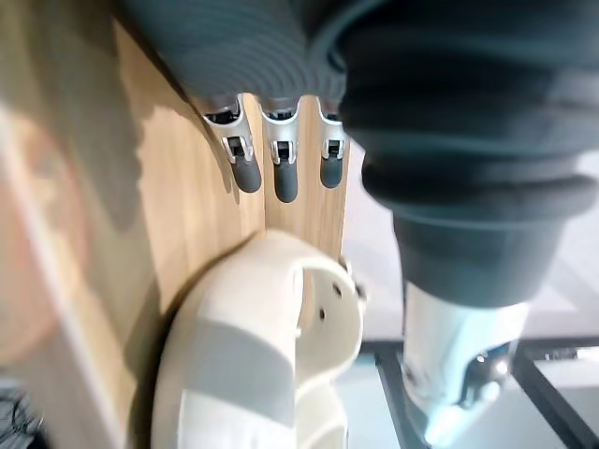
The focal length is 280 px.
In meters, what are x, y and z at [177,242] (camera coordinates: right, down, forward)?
(-0.042, 0.003, 0.091)

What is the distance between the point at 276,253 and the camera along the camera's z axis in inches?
5.60

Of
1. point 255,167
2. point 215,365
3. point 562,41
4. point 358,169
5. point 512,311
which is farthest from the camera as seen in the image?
point 358,169

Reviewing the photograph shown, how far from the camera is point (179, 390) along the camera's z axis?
0.08m

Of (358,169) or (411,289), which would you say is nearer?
(411,289)

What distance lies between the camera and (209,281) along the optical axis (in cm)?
11.0

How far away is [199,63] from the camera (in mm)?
60

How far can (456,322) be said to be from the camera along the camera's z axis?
64mm

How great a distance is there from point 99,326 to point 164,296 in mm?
27

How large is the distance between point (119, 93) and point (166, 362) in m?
0.07

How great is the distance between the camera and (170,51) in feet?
0.19

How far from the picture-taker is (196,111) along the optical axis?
8.5cm

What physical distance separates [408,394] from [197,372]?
6.4 cm

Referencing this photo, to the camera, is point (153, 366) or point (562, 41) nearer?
point (562, 41)

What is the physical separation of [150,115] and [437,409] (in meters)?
0.11

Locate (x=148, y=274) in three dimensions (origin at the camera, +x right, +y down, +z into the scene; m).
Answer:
(-0.044, 0.012, 0.077)

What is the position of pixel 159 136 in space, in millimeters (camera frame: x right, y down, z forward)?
(-38, -25, 73)

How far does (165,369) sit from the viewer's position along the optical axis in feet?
0.28

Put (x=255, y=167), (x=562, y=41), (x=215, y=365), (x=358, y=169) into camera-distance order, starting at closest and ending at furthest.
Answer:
1. (x=562, y=41)
2. (x=215, y=365)
3. (x=255, y=167)
4. (x=358, y=169)

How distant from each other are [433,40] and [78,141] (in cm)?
5.9

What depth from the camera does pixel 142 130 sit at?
67mm

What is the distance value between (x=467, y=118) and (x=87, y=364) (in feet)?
0.28

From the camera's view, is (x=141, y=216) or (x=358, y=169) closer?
(x=141, y=216)
